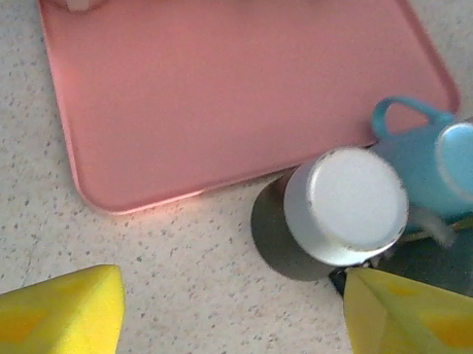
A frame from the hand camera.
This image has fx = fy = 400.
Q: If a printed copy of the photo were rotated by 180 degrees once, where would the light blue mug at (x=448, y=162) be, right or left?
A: Left.
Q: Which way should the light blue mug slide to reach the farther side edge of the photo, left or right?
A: Left.
